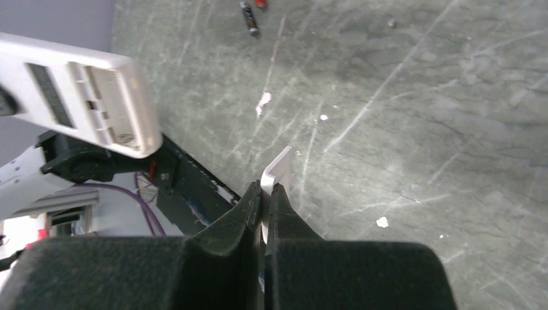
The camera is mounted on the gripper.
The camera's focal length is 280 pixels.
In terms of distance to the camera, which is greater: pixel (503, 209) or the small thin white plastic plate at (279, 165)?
Pixel (503, 209).
